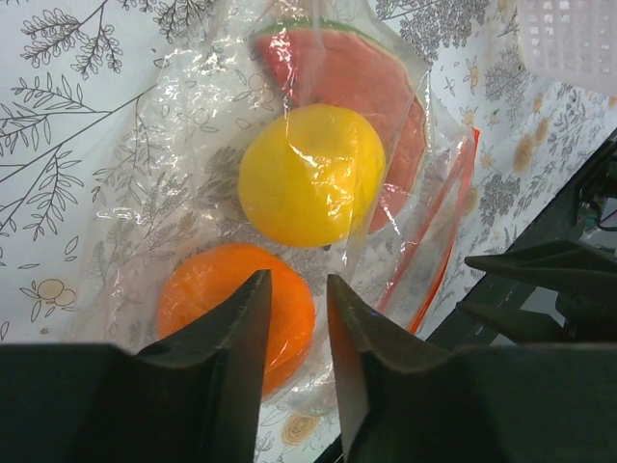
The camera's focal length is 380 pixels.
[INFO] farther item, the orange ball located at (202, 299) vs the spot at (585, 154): the spot at (585, 154)
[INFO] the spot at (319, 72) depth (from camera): 21.6 cm
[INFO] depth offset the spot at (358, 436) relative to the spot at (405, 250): -25.6 cm
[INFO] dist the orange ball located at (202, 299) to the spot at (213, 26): 12.9 cm
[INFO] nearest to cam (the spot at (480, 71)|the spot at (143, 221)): the spot at (143, 221)
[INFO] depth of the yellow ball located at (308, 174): 16.8 cm
